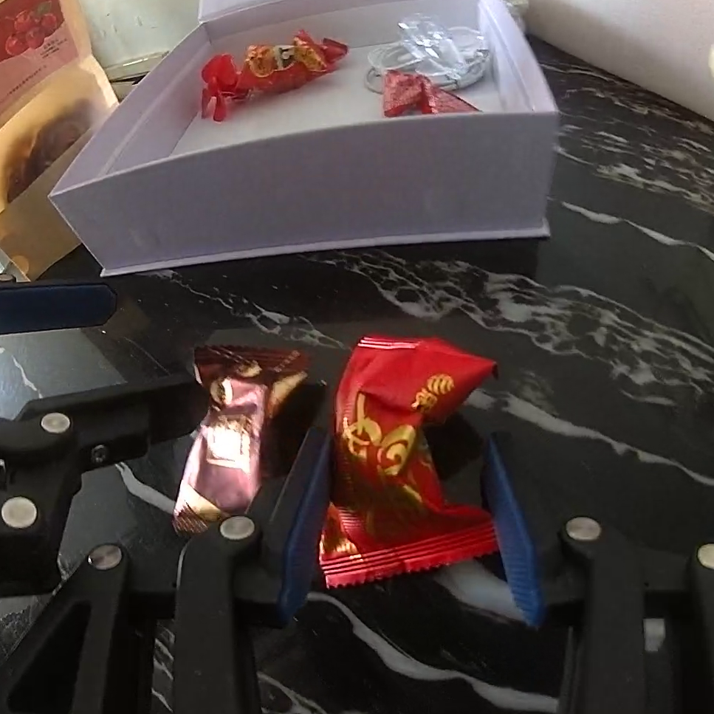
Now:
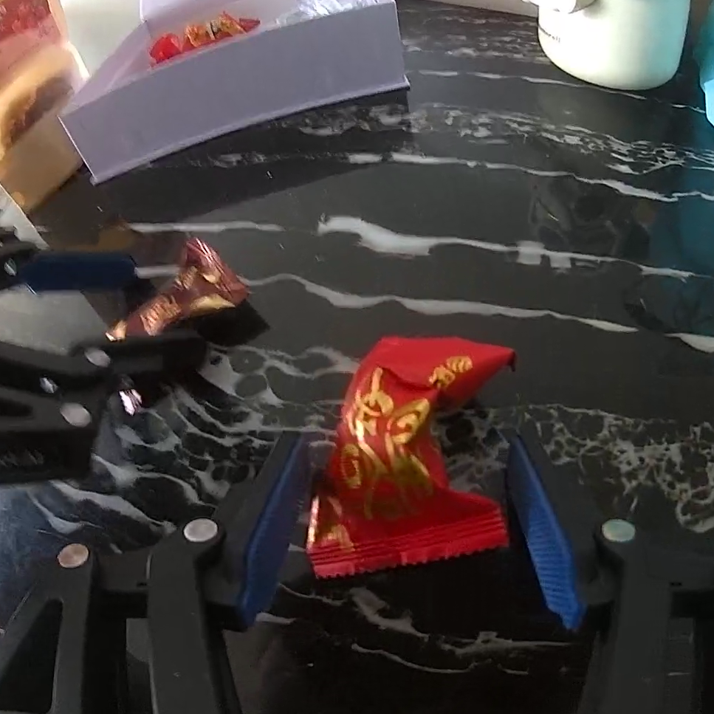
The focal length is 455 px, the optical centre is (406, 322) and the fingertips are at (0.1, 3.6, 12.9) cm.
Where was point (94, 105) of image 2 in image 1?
[92, 189]
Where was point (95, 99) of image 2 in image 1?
[94, 182]
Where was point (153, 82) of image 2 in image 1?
[176, 170]
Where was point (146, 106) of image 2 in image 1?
[166, 199]
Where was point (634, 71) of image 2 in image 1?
out of view
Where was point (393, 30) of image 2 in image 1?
[540, 153]
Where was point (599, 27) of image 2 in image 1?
out of view
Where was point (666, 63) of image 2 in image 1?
out of view
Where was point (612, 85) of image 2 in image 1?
out of view
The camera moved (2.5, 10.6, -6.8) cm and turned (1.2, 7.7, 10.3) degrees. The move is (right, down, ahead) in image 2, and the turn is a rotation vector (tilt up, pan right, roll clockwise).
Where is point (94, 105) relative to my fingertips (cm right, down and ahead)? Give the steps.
Same point in image 1: (92, 189)
Lens distortion: too large to triangulate
Depth ~ 20.6 cm
Right of the camera ~ -19.2 cm
Down from the camera ~ -13.3 cm
From the fingertips = (right, down, depth) - fingertips = (-19.2, -13.3, 20.6) - (0.1, 3.6, 12.9) = (-19.3, -16.9, 7.7) cm
Between the fingers? no
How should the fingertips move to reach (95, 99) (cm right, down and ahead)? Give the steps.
Same point in image 1: (94, 182)
Lens distortion: too large to triangulate
Depth ~ 20.3 cm
Right of the camera ~ -18.9 cm
Down from the camera ~ -13.5 cm
From the fingertips = (right, down, depth) - fingertips = (-18.9, -13.5, 20.3) - (0.1, 3.6, 12.9) = (-19.0, -17.1, 7.4) cm
Between the fingers? no
